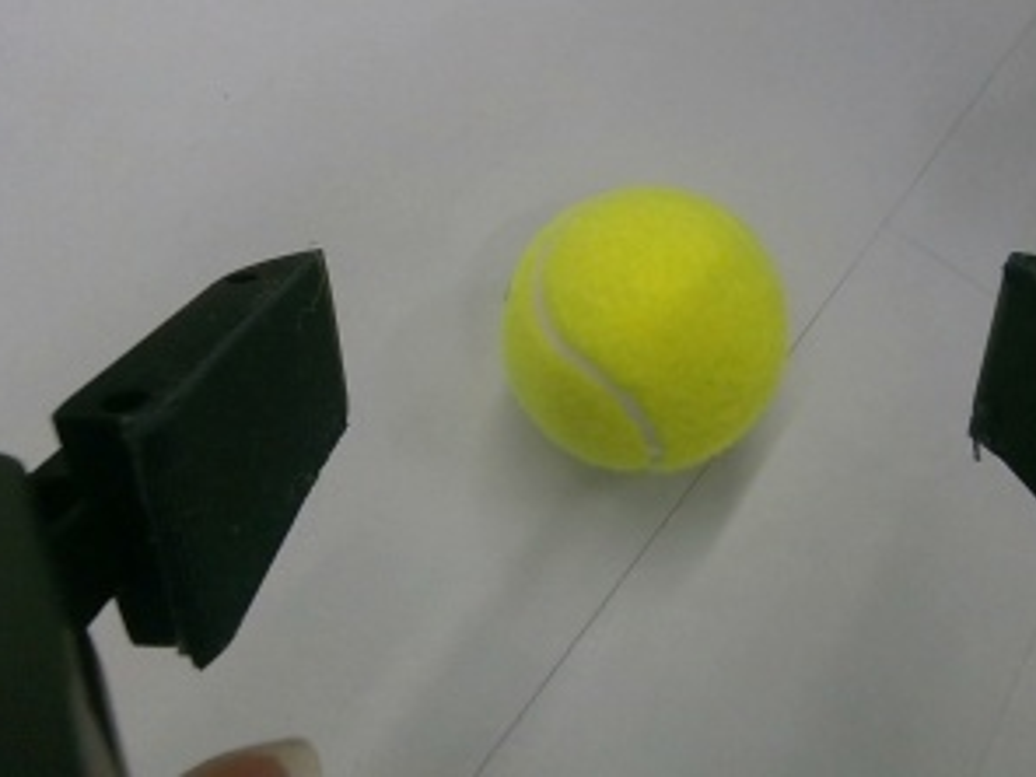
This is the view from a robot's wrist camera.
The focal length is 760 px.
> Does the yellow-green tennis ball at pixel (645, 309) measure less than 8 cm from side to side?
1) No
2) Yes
2
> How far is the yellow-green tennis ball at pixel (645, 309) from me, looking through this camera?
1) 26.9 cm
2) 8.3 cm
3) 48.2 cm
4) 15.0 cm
4
